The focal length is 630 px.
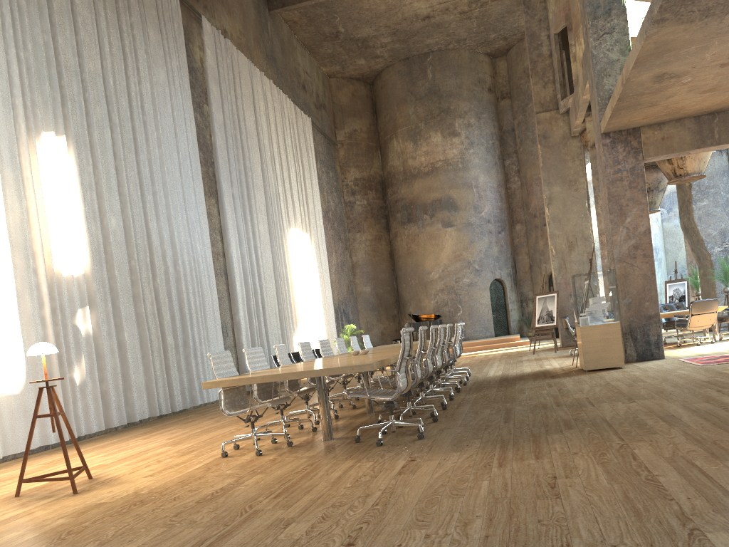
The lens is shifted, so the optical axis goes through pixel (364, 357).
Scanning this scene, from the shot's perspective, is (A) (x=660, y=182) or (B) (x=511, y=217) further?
(B) (x=511, y=217)

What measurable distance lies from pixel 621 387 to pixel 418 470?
13.7ft

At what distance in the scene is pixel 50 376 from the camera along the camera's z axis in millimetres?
8455

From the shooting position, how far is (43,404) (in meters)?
8.22

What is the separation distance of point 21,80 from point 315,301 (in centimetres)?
1196

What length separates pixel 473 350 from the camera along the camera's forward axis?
2196 cm

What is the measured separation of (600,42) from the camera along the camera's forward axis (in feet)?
33.9

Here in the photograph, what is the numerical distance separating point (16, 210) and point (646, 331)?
9634 mm

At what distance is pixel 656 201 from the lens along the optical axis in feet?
61.1

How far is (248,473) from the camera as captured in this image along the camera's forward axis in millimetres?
5109

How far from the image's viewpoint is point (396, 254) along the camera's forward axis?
1029 inches

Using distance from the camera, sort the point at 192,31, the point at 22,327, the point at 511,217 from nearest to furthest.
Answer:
the point at 22,327
the point at 192,31
the point at 511,217

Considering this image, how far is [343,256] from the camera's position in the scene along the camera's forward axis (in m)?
24.4

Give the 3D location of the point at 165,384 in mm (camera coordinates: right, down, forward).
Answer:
(-3506, 472, 11024)

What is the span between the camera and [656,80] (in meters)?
8.23

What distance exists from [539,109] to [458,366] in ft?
25.7

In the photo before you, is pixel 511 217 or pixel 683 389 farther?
pixel 511 217

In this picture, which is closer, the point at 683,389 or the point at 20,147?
the point at 683,389

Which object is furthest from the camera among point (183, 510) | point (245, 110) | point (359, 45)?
point (359, 45)

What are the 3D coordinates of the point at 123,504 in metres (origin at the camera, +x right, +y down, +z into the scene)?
(-1.74, 1.06, 4.52)

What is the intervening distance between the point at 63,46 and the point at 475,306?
17.6m

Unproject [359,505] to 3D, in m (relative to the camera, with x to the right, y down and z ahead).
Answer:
(-0.03, 0.87, 3.71)

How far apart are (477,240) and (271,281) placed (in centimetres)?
1077
